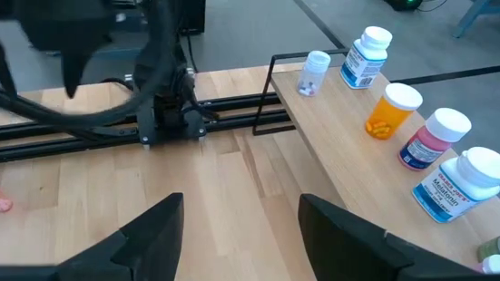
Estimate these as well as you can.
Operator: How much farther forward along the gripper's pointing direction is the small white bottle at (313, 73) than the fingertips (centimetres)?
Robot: 35.2 centimetres.
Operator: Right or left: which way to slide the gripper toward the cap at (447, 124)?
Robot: Right.
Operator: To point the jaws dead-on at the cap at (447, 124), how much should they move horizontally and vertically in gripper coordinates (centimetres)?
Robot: Right 25.1 centimetres, then down 2.2 centimetres.
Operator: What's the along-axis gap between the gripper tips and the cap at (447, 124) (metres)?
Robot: 0.220 metres.
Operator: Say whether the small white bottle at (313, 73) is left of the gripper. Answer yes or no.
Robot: No.
